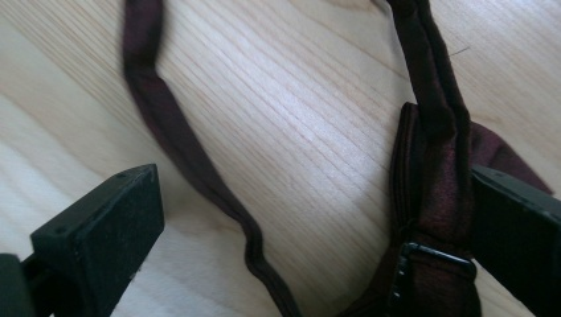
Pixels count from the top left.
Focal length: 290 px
(1) Does this frame include the strap? Reply YES or NO.
Solution: YES
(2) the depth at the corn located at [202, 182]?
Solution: I don't see the corn anywhere in the frame.
(3) Going by depth from the camera, is the point at [45, 255] the nearer one relative to the point at [53, 176]? Reply YES or NO.
Solution: YES
